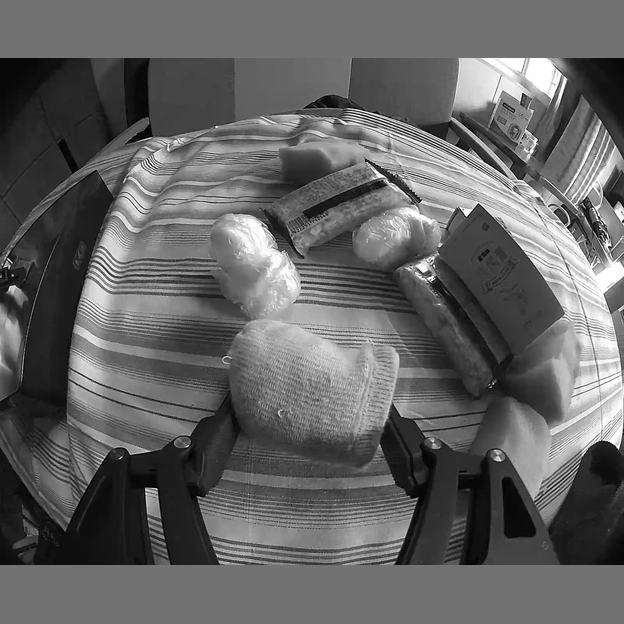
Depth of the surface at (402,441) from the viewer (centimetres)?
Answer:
Around 7.6 centimetres
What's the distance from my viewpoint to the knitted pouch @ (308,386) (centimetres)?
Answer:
Around 9.0 centimetres
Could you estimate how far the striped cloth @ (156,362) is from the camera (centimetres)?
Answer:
Around 12.9 centimetres
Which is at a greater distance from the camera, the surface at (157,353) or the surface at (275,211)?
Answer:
The surface at (275,211)
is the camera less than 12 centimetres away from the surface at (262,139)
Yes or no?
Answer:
No
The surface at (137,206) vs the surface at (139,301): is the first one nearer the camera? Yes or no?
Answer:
No
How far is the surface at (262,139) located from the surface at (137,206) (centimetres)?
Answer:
Around 18.1 centimetres
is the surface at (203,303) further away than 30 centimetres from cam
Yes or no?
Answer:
No
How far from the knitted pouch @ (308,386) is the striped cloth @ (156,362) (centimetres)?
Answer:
Around 10.3 centimetres
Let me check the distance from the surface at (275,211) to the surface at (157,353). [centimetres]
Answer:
Around 13.0 centimetres
